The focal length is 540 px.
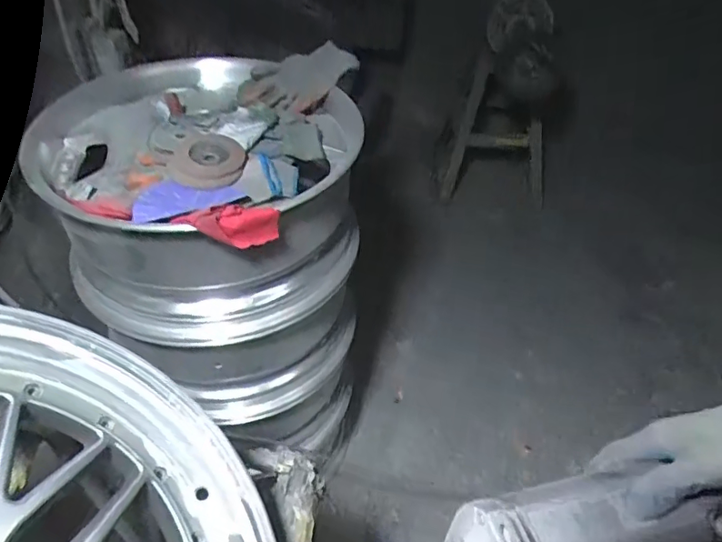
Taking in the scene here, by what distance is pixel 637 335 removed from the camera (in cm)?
166.1

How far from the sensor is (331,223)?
2.538ft

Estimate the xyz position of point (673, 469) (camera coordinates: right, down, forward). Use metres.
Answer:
(0.249, 0.158, 0.430)

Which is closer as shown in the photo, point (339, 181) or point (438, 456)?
point (339, 181)

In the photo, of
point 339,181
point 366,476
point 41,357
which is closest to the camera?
point 41,357

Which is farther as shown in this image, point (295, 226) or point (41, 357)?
point (295, 226)

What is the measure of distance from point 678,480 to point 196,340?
637 millimetres

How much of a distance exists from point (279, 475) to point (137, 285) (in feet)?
1.173

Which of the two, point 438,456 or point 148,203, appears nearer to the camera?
point 148,203

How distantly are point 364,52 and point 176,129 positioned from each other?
1.191 metres

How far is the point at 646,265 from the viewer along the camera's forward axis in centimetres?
168.2

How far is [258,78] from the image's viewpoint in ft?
2.951

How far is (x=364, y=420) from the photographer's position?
1.372 metres

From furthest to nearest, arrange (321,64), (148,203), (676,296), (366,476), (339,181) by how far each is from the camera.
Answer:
(676,296) → (366,476) → (321,64) → (339,181) → (148,203)

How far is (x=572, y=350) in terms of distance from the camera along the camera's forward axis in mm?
1591

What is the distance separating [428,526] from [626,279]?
3.313ft

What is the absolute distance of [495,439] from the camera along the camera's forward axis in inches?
53.57

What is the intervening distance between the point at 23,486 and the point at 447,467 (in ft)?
3.320

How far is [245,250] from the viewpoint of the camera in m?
0.704

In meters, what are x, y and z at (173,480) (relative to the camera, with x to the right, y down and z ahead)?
(-0.170, 0.190, 0.489)

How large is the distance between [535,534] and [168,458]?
31.9 cm

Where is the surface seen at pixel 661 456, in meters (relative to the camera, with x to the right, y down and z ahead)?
(0.257, 0.158, 0.461)

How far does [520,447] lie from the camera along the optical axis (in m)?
1.361
